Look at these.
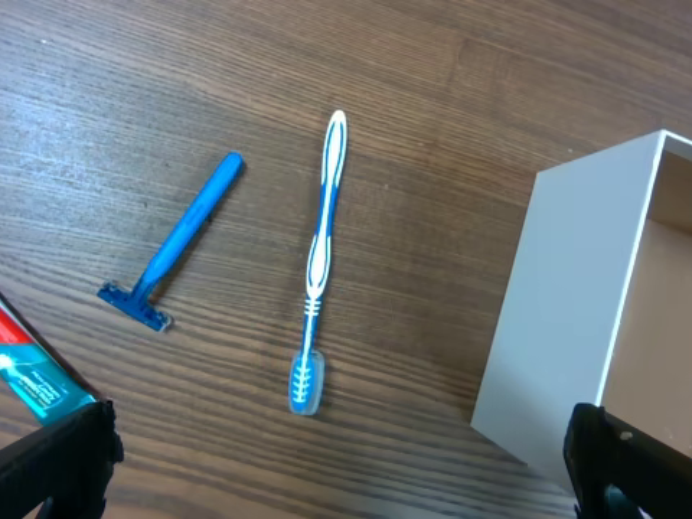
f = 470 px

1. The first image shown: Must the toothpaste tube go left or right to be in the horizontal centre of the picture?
Right.
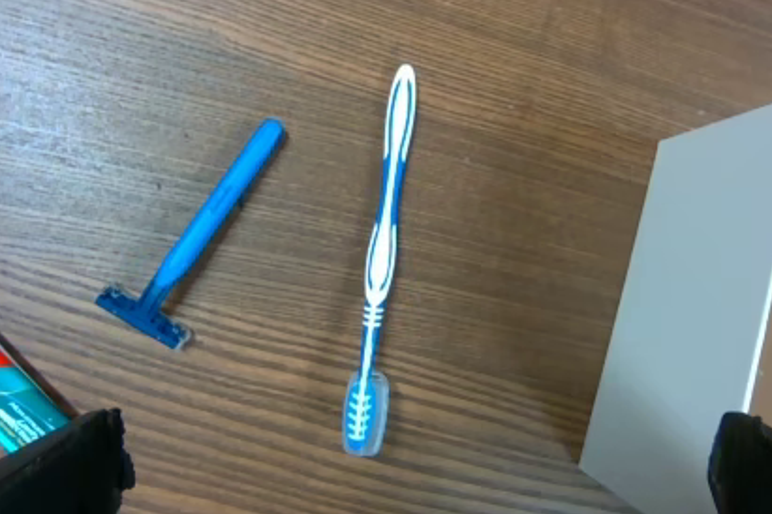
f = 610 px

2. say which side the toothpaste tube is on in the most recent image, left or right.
Left.
